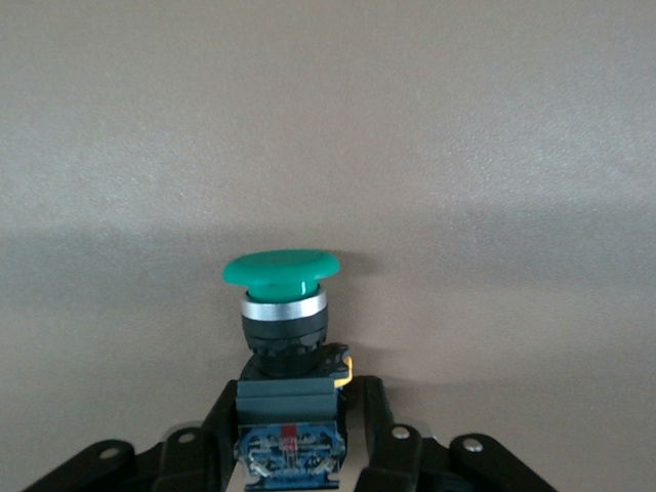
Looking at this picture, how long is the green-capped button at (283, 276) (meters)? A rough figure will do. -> 0.04 meters
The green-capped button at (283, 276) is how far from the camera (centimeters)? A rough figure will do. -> 13 centimeters
